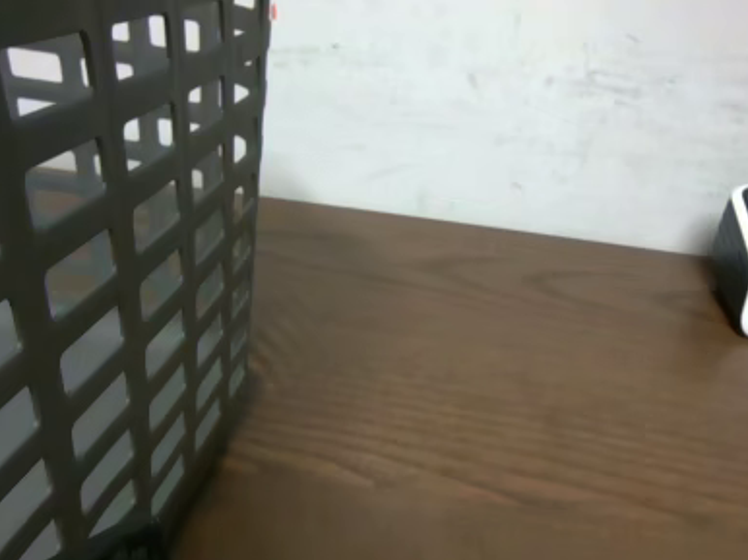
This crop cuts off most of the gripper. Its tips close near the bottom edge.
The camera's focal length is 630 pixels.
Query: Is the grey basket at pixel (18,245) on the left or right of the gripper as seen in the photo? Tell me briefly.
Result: I'm going with left.
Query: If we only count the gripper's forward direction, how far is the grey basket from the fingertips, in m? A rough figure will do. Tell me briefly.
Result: Looks like 0.05 meters.
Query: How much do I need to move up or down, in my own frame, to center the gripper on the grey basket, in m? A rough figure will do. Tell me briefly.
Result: A correction of 0.03 meters up.
